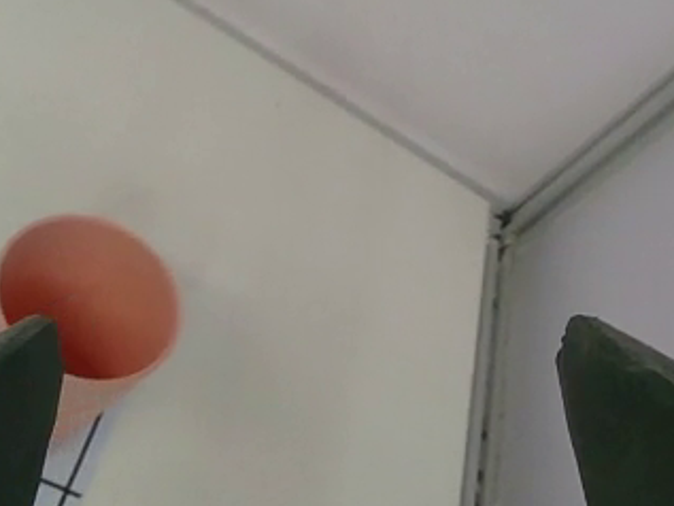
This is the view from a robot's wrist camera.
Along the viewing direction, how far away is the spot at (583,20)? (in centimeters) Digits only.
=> 69.3
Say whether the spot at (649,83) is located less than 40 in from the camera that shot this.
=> yep
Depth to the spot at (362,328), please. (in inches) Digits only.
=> 24.9
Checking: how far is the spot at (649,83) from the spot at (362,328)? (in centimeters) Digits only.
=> 33.7
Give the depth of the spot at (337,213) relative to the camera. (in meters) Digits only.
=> 0.686
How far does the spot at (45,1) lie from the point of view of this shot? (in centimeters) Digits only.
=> 63.5
